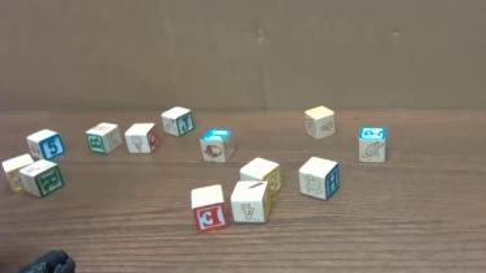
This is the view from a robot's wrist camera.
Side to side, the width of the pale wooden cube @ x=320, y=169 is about 0.041 m.
